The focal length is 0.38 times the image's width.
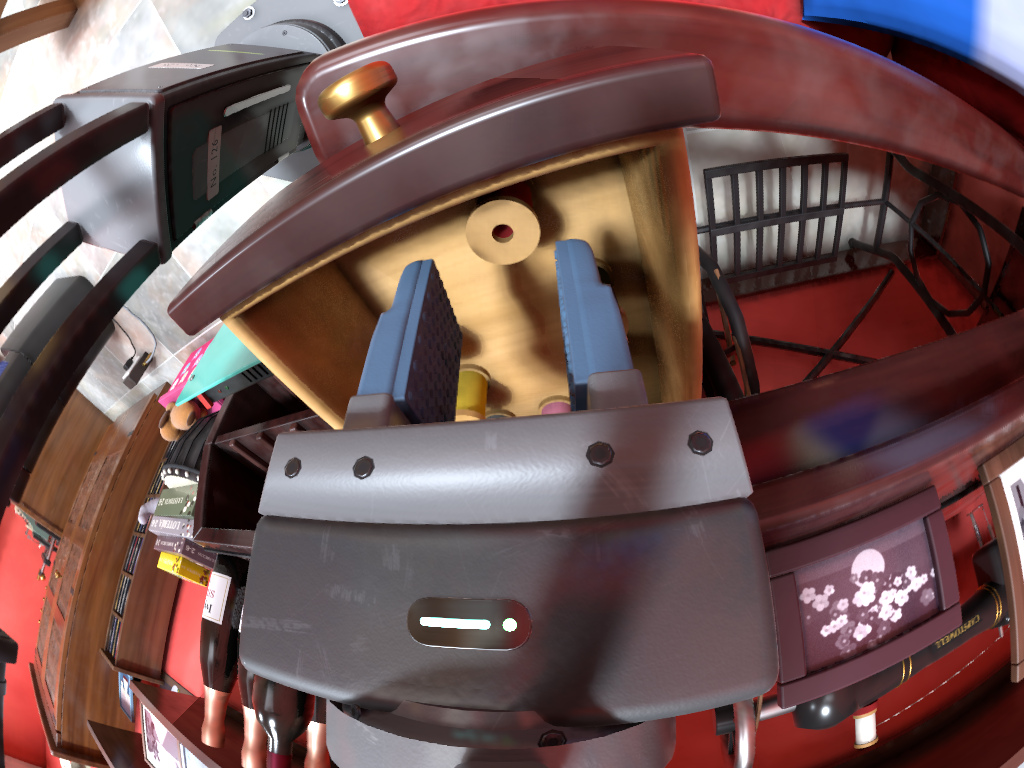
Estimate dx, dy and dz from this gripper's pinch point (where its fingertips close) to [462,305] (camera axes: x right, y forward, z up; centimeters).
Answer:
(-2.4, 8.2, 1.3)

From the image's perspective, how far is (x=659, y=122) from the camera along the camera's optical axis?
63 mm

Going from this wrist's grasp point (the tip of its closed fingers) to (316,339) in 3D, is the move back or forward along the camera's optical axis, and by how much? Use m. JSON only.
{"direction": "forward", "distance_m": 0.036}

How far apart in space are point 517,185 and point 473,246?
0.108 ft

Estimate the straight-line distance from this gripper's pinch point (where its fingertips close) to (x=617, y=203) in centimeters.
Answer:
8.1

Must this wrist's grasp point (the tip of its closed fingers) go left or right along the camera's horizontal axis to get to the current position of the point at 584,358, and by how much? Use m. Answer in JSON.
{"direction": "right", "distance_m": 0.019}

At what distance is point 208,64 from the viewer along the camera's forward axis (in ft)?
0.696

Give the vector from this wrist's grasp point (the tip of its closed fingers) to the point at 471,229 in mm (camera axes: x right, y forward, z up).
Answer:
(-12, 5, 25)

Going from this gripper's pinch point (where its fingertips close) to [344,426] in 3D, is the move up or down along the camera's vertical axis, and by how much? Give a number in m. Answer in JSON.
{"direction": "down", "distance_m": 0.040}

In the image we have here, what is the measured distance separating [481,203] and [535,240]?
0.024 m

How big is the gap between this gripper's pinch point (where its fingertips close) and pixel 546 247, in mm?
67

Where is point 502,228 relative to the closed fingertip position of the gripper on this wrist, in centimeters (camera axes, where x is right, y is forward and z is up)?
(-0.1, 1.7, 3.1)

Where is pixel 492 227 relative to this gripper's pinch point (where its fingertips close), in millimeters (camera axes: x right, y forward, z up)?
(-4, 4, 26)

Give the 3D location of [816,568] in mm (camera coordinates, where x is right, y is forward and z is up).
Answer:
(178, 161, -108)

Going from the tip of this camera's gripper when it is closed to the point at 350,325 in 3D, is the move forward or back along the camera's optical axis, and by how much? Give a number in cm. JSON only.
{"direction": "forward", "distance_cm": 6.3}

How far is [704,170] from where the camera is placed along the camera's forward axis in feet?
1.663

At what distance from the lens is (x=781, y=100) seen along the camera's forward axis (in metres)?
0.130

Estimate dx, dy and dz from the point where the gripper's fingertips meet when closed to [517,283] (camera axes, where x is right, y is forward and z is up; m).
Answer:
(0.006, 0.070, 0.022)

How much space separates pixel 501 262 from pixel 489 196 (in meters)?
0.026

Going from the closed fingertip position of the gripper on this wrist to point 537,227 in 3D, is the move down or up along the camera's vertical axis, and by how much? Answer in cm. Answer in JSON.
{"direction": "up", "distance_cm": 2.6}
